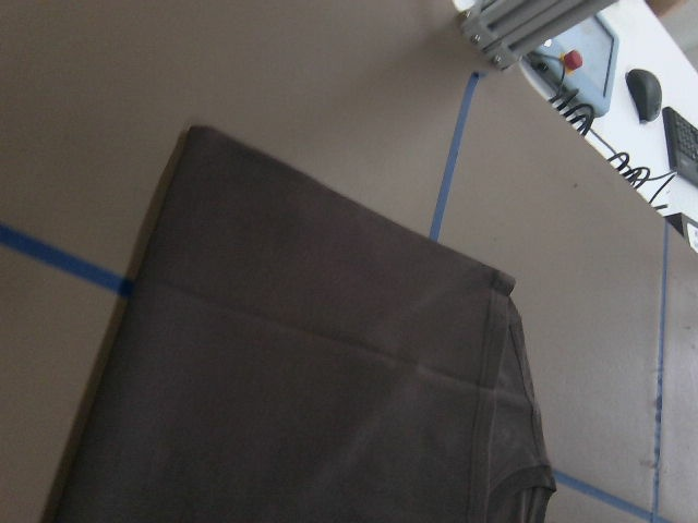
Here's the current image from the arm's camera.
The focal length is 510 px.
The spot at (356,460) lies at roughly 13.6 inches from the camera.
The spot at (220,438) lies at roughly 11.6 inches from the camera.
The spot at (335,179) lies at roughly 15.0 inches from the camera.
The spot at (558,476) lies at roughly 18.5 inches from the camera.
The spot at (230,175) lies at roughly 13.0 inches from the camera.
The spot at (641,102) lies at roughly 38.5 inches from the camera.
